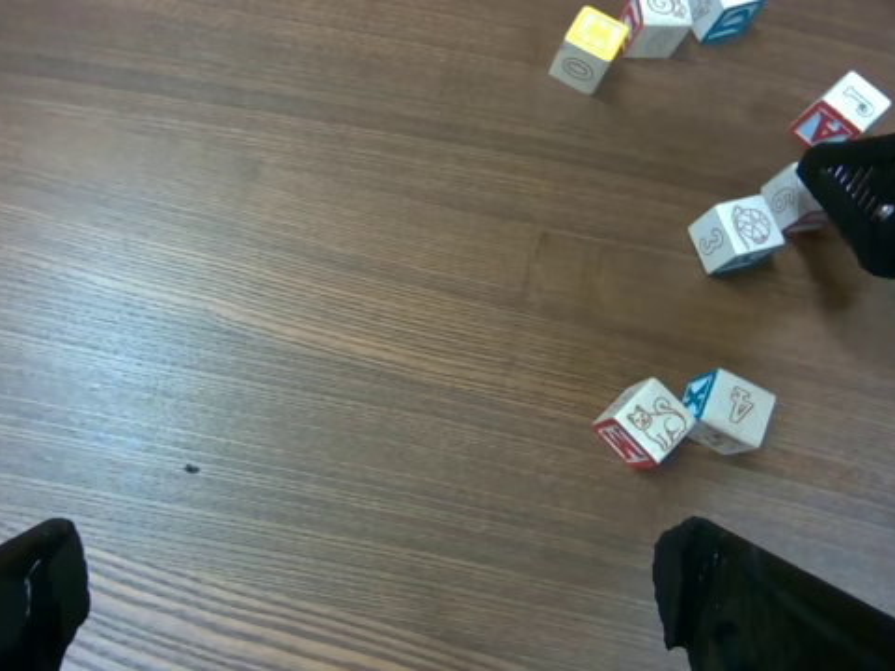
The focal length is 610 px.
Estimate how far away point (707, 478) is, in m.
0.310
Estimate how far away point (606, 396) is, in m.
0.319
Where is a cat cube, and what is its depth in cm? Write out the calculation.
Pixel: (597, 34)
Edges: (566, 39), (609, 61)
Span in pixels = √((609 − 566)² + (61 − 39)²) = 48 px
True span ≈ 2.8 cm
Depth = focal length × true span ÷ span in pixels = 610 × 2.8 ÷ 48 = 35.6 cm
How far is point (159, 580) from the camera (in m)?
0.285
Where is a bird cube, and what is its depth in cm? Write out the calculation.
Pixel: (644, 425)
Edges: (617, 452), (674, 395)
Span in pixels = √((674 − 617)² + (452 − 395)²) = 81 px
True span ≈ 3.8 cm
Depth = focal length × true span ÷ span in pixels = 610 × 3.8 ÷ 81 = 28.6 cm
